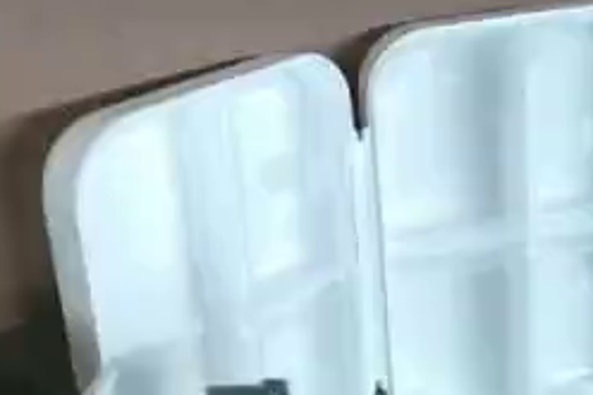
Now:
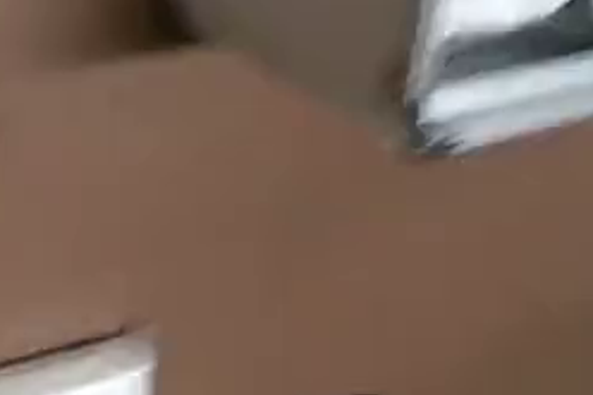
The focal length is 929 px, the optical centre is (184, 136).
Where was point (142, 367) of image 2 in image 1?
out of view
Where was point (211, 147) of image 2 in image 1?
out of view
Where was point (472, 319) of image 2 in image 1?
out of view
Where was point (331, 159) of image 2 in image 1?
out of view
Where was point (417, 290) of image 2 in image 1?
out of view
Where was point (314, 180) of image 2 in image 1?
out of view
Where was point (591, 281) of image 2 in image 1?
out of view
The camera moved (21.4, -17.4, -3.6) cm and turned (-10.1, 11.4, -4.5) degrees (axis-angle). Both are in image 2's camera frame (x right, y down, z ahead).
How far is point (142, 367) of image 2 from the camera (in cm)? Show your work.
Match in image 1: out of view, so can't triangulate
Depth ~ 35.5 cm
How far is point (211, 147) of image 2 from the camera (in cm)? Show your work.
Match in image 1: out of view, so can't triangulate
Depth ~ 35.1 cm
